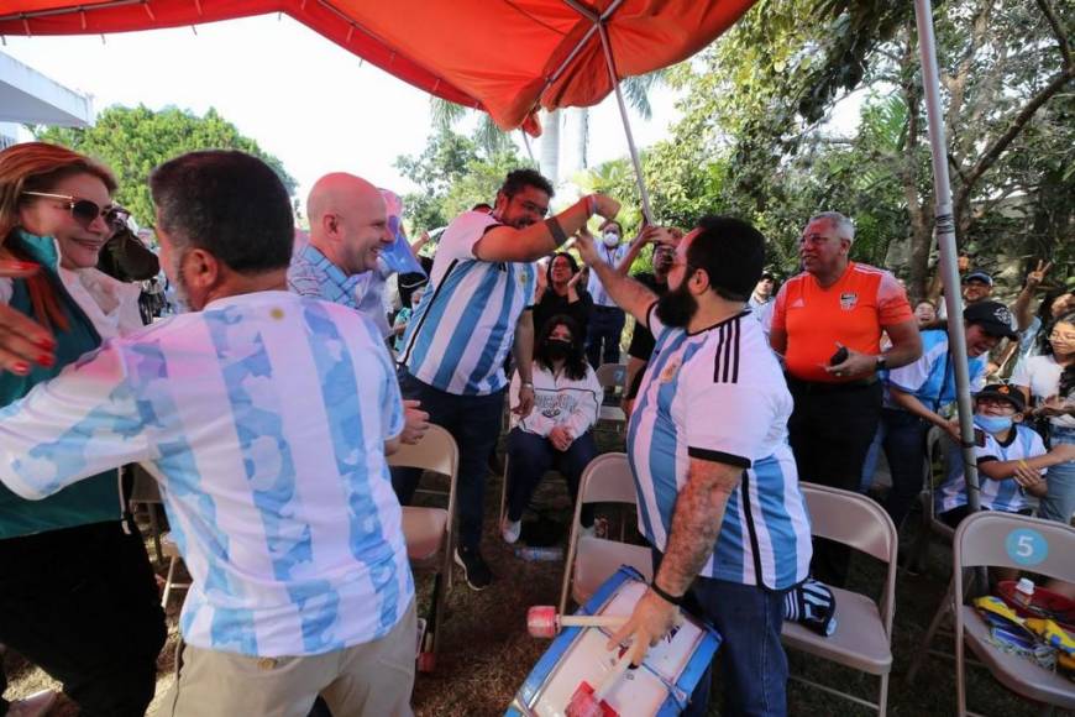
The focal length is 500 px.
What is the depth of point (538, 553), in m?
3.188
